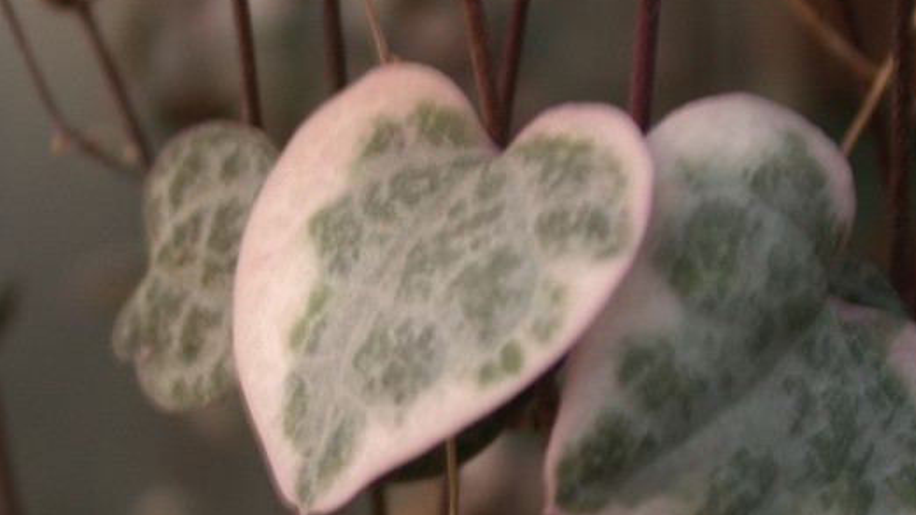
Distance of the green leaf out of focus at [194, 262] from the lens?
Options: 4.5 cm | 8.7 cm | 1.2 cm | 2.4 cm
8.7 cm
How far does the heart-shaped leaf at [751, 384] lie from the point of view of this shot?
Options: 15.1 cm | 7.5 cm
7.5 cm
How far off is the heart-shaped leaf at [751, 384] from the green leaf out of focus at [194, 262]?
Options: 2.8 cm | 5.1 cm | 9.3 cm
2.8 cm
